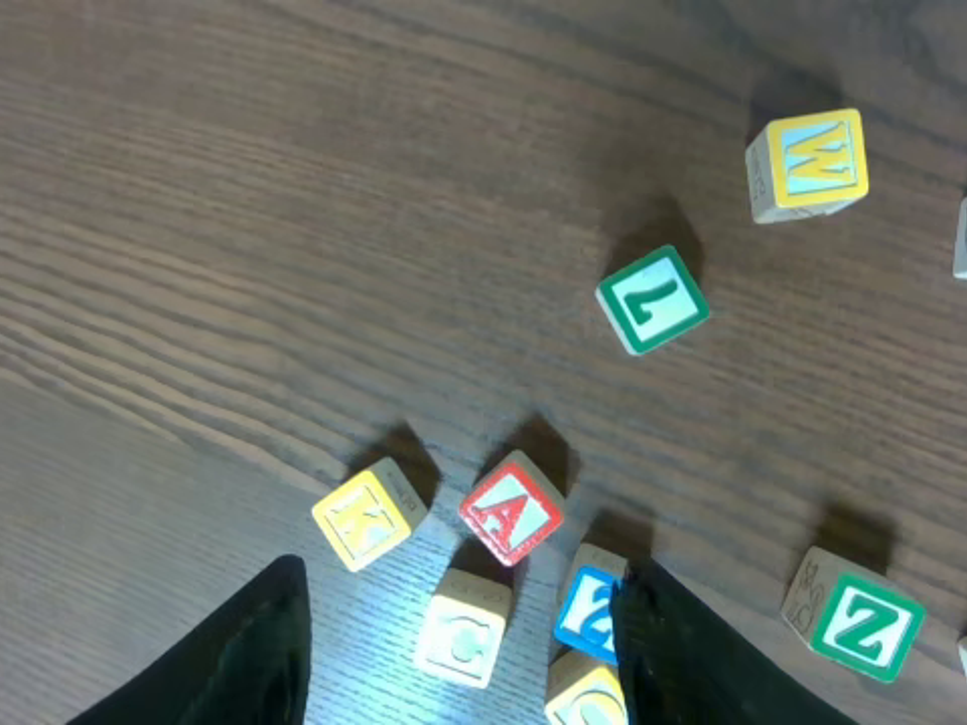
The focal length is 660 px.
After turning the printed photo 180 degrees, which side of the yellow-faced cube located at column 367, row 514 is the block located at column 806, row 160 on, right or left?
left
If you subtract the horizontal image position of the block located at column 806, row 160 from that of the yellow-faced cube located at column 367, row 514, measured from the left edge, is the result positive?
no
